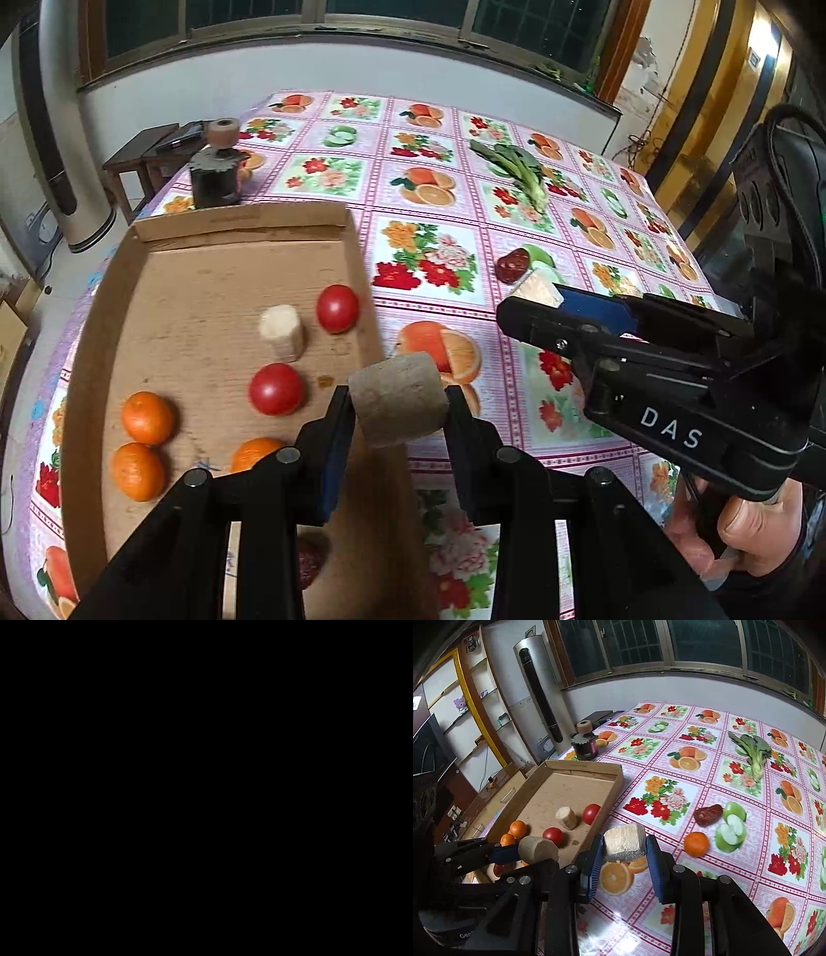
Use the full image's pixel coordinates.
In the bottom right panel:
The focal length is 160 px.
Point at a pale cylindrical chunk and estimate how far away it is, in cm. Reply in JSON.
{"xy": [625, 841], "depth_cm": 10.6}
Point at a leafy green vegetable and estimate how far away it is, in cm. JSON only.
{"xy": [751, 752], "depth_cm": 25.2}
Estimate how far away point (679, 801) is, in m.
0.24
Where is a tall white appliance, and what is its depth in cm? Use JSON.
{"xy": [537, 692], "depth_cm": 127.4}
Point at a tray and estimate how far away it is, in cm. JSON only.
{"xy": [578, 775], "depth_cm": 33.2}
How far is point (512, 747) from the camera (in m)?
1.62
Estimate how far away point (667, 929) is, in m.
0.13
